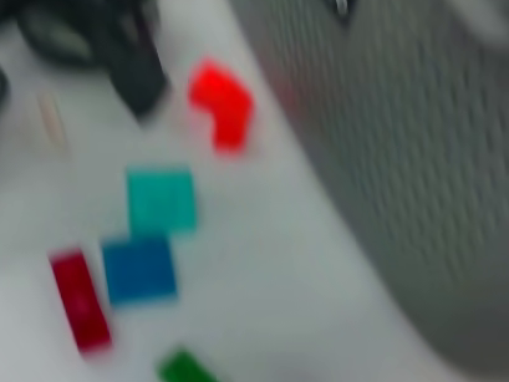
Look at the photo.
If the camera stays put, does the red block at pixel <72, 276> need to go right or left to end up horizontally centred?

right

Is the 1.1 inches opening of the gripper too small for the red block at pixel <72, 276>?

no

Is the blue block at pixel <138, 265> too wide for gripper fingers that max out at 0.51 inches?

yes

